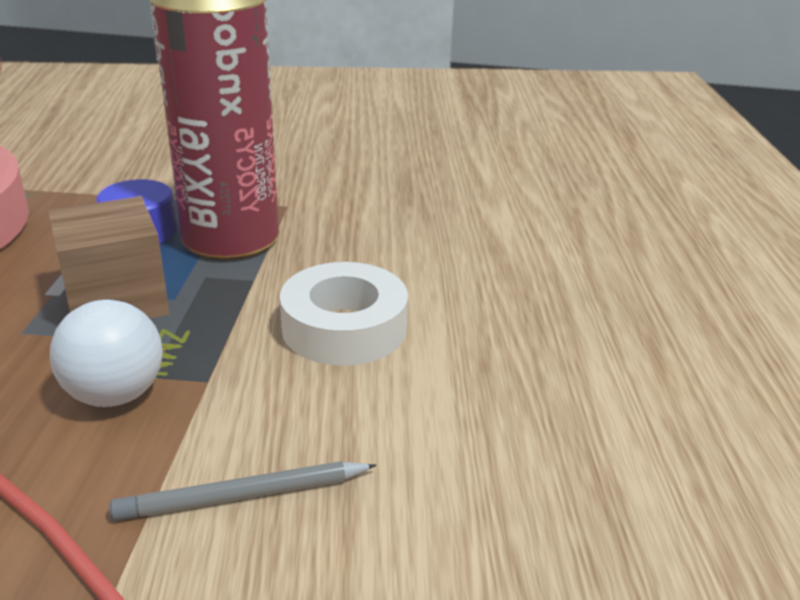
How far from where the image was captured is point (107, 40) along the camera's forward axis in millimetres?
3501

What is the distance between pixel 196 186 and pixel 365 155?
17.4cm

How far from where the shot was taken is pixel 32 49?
11.058ft

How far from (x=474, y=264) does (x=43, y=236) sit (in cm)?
23.7

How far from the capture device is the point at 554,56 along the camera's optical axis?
3.287 m

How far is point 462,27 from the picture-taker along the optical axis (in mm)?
3294

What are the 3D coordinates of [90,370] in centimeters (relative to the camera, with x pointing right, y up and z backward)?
(-11.7, -2.7, -32.1)

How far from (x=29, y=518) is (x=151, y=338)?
0.263 ft

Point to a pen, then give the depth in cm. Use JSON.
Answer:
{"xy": [233, 489], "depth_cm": 30.1}

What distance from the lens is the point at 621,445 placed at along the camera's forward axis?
0.335 meters

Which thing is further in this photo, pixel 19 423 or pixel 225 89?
pixel 225 89

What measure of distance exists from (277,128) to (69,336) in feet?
1.054

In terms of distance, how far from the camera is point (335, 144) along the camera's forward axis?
589 mm

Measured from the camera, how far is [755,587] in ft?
0.915

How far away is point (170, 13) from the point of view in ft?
1.247

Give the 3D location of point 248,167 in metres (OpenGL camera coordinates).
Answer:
(-0.076, 0.066, -0.423)

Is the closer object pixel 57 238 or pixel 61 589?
pixel 61 589

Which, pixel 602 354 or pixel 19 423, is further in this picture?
pixel 602 354
